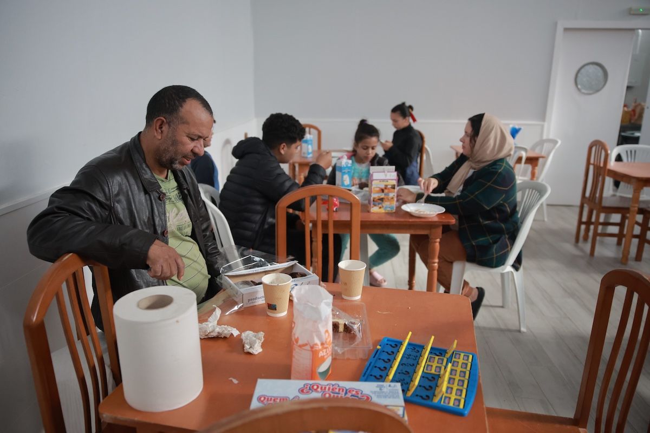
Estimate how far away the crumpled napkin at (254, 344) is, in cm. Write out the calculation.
Edges: (252, 331), (252, 354)
Real size ≈ 5.2 cm
Apparent size = 354 − 331 = 23 px
Focal length ≈ 450 px
Distance = focal length × real size ÷ apparent size = 450 × 5.2 ÷ 23 = 101.7 cm
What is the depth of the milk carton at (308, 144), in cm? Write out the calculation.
Edges: (307, 134), (307, 158)
Real size ≈ 23.3 cm
Apparent size = 158 − 134 = 24 px
Distance = focal length × real size ÷ apparent size = 450 × 23.3 ÷ 24 = 436.9 cm
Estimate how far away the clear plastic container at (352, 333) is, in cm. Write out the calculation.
Edges: (351, 301), (351, 359)
Real size ≈ 13.0 cm
Apparent size = 359 − 301 = 58 px
Distance = focal length × real size ÷ apparent size = 450 × 13.0 ÷ 58 = 100.9 cm
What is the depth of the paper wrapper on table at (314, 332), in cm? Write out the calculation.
Edges: (312, 285), (311, 380)
Real size ≈ 17.5 cm
Apparent size = √((312 − 311)² + (380 − 285)²) = 95 px
Distance = focal length × real size ÷ apparent size = 450 × 17.5 ÷ 95 = 82.9 cm
